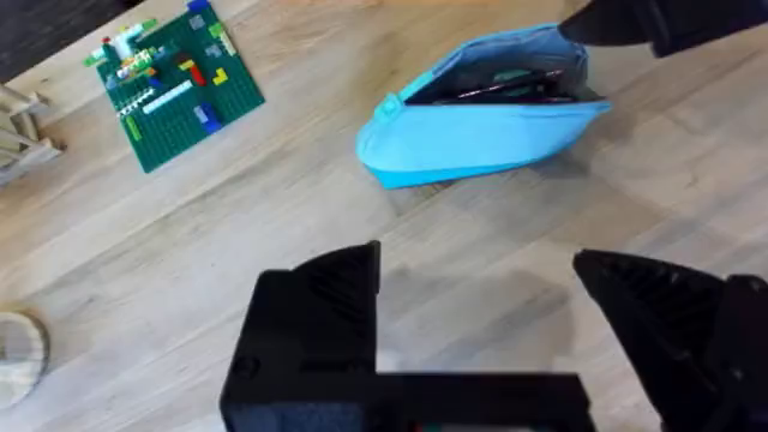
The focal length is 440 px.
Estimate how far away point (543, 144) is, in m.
0.394
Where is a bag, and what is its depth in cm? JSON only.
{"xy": [468, 125], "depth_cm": 38.0}
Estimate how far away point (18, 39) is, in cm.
157.1
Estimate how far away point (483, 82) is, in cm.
43.5
